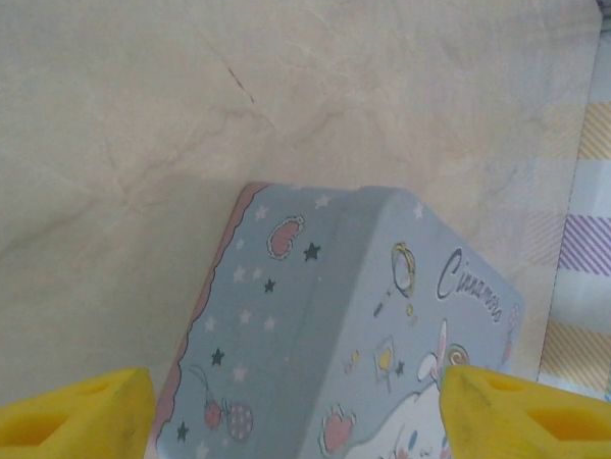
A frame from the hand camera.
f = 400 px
How far is pixel <339, 452> to pixel <292, 95>? I need it in millimetres.
149
How far is pixel <157, 197> to pixel <43, 324>? I need it in millimetres.
57
How far is pixel <501, 36> to pixel <18, 428>? I need it in millimetres.
404
I need to know if pixel <292, 95> is closer than 300 millimeters to the camera.
Yes.
Tell me how far into the scene pixel <501, 36> sits, measured from the camera. I need it in millimetres.
345
Along the viewing direction, how far away is pixel <43, 324>? I need it in millimetres.
126
Of pixel <157, 197> and pixel <18, 428>, which one is farther from the camera?
pixel <157, 197>
Of pixel <206, 67> and pixel <339, 452>, which one is farther from the camera?
pixel <206, 67>
